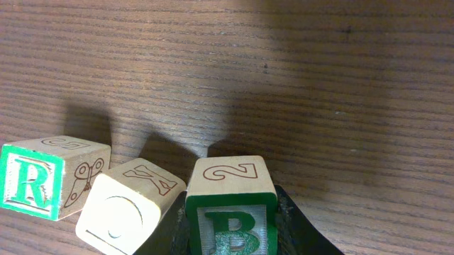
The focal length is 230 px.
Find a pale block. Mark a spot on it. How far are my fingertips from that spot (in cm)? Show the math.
Where the fingertips would meet: at (224, 210), depth ≈ 9.5 cm
Pale block: at (51, 166), depth ≈ 9.1 cm
Ahead = object depth - fingertip depth = 9.1 - 9.5 = -0.4 cm
Right of the fingertips ≈ -6.9 cm
Down from the fingertips ≈ -1.9 cm
Straight-line distance = √(ahead² + right² + down²) = √((-0.4)² + (-6.9)² + (-1.9)²) = 7.2 cm
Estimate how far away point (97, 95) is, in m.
0.119
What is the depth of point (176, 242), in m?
0.064
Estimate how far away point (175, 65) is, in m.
0.111
